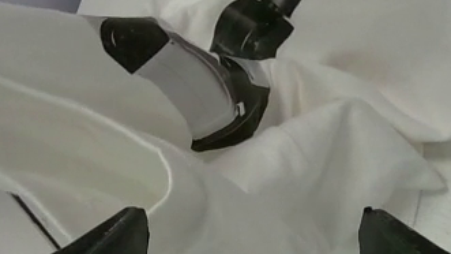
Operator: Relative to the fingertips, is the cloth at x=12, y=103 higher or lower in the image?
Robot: higher
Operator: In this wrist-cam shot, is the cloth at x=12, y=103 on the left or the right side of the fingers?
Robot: left
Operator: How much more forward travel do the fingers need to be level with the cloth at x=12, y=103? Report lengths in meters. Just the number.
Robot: 0.05
